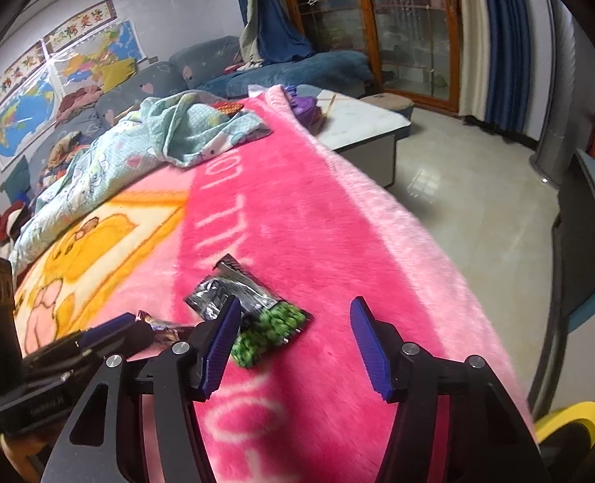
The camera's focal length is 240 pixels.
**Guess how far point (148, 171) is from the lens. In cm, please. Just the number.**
34.9

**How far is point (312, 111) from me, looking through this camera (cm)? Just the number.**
56.5

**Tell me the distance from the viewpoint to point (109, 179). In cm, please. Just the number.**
31.8

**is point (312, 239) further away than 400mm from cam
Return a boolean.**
false

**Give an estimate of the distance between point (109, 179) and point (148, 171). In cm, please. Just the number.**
8.2

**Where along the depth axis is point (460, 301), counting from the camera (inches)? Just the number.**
4.7

